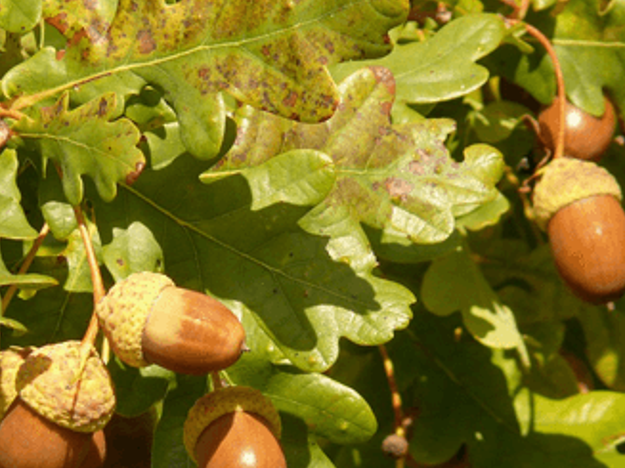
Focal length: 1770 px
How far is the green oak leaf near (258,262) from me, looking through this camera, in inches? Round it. 12 inches
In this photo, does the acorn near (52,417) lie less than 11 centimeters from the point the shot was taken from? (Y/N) N
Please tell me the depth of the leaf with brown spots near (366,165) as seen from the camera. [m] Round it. 0.30 meters
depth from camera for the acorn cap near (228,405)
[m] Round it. 0.28 meters
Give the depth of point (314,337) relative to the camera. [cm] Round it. 29 centimeters
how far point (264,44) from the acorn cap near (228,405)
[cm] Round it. 6 centimeters
